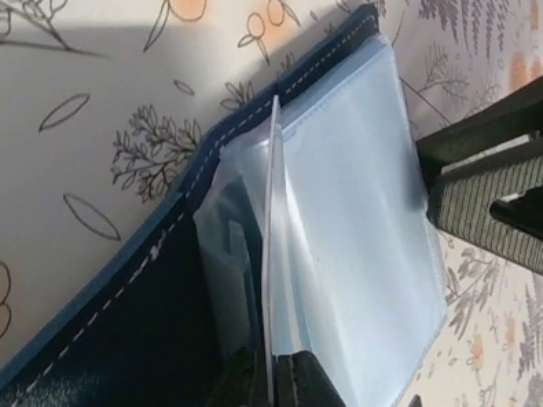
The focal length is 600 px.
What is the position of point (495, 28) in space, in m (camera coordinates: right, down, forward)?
(0.108, -0.084, 0.282)

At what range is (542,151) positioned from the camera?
16.2 centimetres

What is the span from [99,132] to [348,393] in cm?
8.6

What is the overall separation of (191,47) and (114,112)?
24 mm

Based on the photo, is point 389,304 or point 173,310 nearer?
point 173,310

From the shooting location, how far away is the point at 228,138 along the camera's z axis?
12.5cm

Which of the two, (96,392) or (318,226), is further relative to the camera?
(318,226)

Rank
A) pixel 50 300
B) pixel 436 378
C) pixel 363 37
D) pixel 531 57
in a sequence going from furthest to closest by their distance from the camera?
pixel 531 57 → pixel 436 378 → pixel 363 37 → pixel 50 300

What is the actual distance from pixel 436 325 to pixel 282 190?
0.08 meters

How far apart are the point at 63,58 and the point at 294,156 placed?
0.167 ft

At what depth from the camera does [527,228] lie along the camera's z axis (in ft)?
0.58

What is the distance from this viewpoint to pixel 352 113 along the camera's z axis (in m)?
0.14

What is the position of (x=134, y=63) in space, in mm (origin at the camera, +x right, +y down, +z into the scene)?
(-25, -25, 106)

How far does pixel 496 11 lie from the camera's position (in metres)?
0.28

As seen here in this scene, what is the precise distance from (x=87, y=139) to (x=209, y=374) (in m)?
0.06

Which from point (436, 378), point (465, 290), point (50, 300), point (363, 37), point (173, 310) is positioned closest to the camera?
point (50, 300)

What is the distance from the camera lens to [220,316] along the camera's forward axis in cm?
12.5

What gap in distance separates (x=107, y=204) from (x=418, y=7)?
148 mm

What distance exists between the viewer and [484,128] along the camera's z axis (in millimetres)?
193

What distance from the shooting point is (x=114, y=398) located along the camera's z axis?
0.348ft

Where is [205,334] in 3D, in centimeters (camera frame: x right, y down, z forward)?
(-1.4, 2.7, 12.5)

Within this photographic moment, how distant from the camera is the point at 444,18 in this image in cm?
22.7

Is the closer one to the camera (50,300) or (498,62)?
(50,300)
